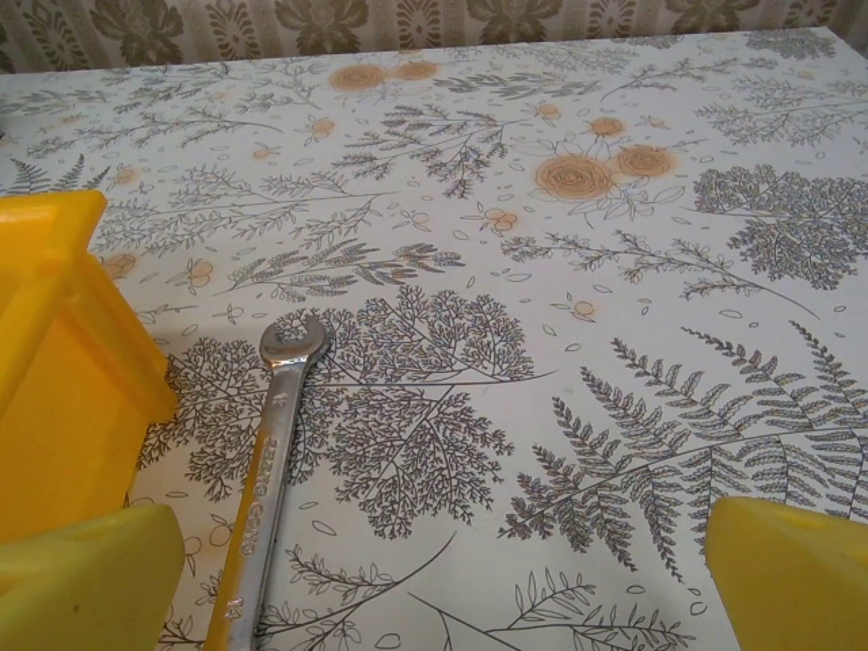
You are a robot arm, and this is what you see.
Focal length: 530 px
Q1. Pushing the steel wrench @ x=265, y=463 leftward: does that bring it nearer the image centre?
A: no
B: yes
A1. A

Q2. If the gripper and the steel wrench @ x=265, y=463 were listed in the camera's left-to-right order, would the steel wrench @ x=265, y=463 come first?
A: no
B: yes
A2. B

